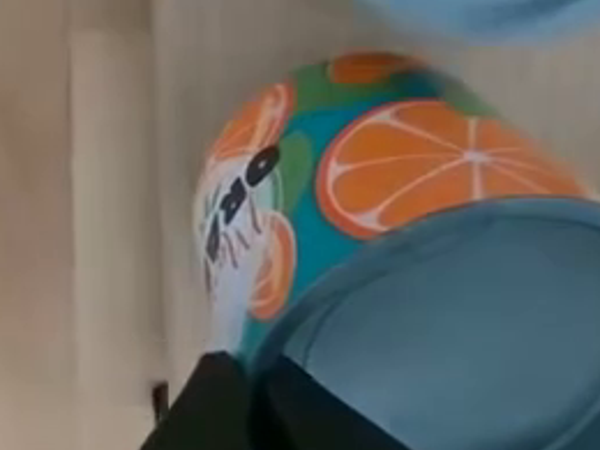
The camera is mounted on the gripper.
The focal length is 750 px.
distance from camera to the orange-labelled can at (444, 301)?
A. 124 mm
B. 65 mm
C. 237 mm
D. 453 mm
A.
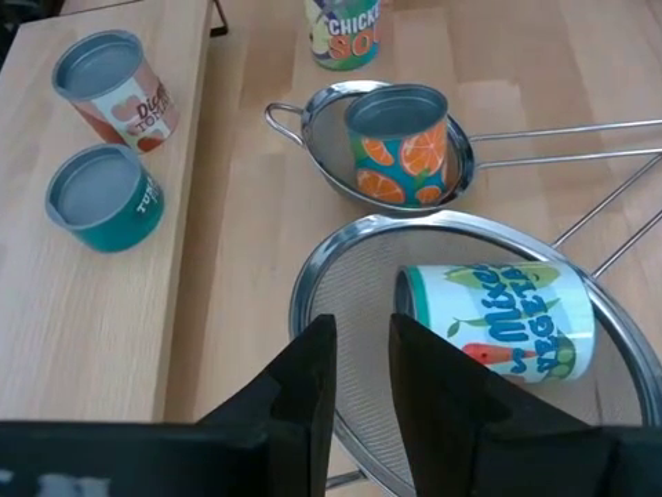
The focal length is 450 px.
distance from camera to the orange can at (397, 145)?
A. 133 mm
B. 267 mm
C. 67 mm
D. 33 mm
B.
